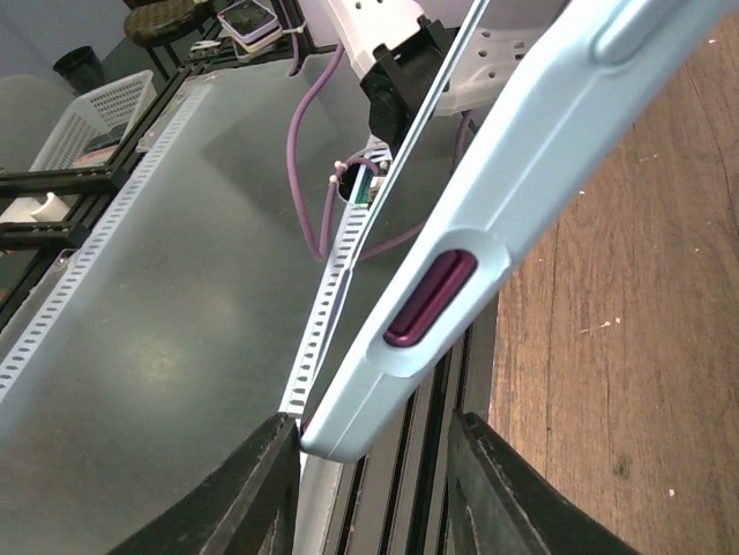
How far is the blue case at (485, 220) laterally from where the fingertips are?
Right: 12mm
